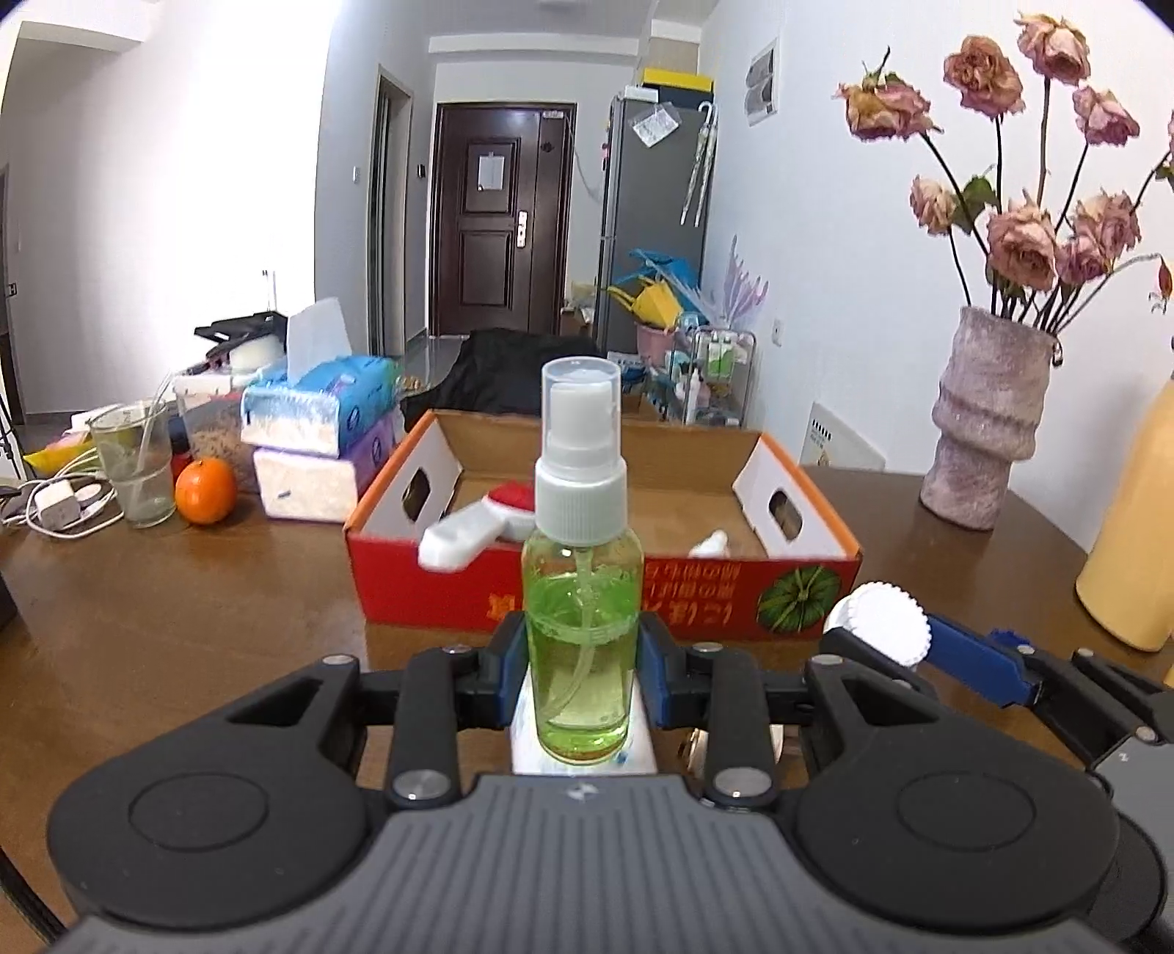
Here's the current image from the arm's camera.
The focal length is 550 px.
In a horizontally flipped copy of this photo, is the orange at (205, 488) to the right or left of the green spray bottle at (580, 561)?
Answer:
right
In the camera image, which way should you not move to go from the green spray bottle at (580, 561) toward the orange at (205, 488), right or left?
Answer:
right
